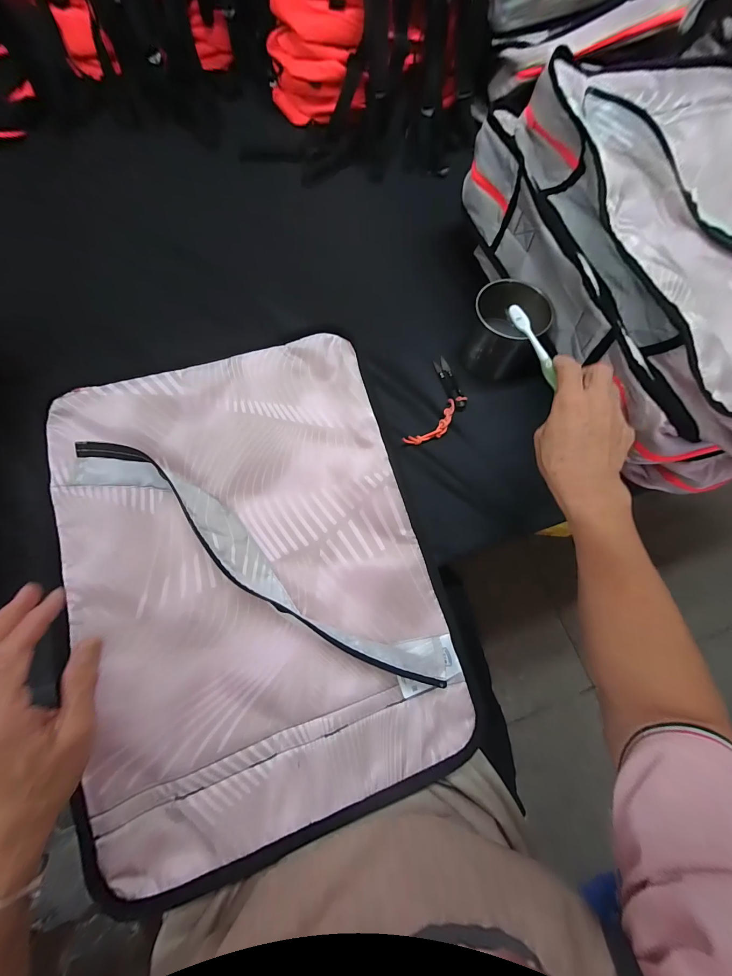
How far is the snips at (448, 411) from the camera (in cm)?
49.1
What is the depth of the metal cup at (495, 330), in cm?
49.0
